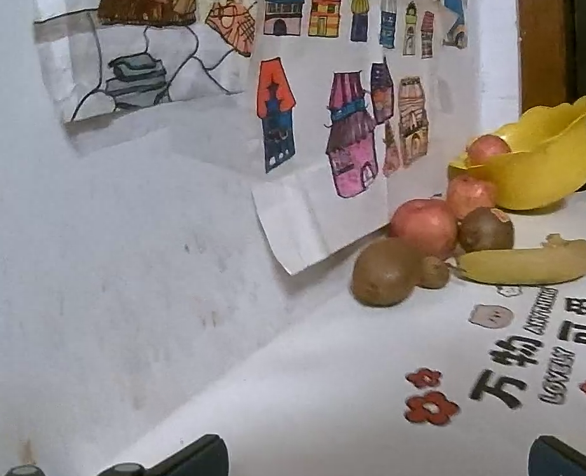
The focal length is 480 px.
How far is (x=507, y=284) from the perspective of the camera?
1.254ft

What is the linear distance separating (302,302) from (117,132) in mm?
202

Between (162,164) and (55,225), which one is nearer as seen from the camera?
(55,225)

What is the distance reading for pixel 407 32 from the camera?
48.2 cm

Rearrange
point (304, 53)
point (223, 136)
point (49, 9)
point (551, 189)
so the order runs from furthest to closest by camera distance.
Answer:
point (551, 189) → point (304, 53) → point (223, 136) → point (49, 9)

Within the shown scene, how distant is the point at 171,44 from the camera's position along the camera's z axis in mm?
250

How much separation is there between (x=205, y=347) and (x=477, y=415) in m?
0.171

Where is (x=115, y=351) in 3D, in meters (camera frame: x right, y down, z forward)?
(-0.098, 0.057, 0.239)

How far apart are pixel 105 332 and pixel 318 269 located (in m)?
0.196

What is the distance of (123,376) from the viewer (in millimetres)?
243

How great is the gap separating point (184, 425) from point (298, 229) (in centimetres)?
16.3

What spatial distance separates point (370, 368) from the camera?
0.289m

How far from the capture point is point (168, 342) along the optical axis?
269 millimetres

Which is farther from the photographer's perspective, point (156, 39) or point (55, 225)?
point (156, 39)

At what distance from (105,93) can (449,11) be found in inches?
20.64

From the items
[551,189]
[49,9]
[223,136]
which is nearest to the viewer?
[49,9]

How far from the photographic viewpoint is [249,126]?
1.020 feet

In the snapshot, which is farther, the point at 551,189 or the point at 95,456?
the point at 551,189

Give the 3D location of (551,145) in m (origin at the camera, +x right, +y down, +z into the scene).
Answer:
(0.298, -0.122, 0.493)

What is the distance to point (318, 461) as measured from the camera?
21.6 cm

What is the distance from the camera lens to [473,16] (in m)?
0.669

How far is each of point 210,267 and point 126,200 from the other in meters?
0.076

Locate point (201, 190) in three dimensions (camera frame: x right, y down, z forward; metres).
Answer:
(-0.056, -0.030, 0.284)
